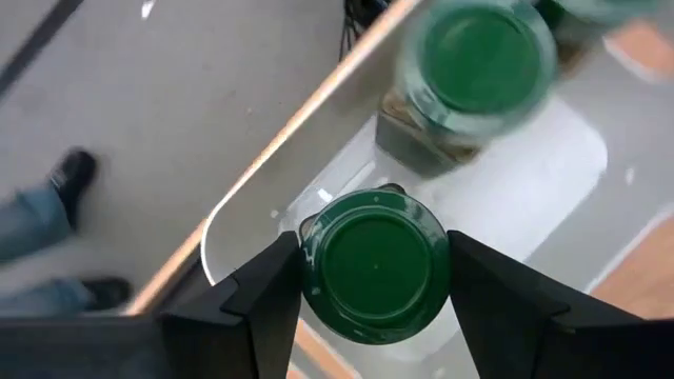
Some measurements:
In the real world, how wide is the green-lidded jar seen at [371, 266] in meters? Digits only.
=> 0.040
Quick one: depth of the green-lidded jar seen at [371, 266] in meters? Digits only.
=> 0.092
What is the depth value of the white tray seen at [569, 170] in meters? Digits only.
=> 0.194
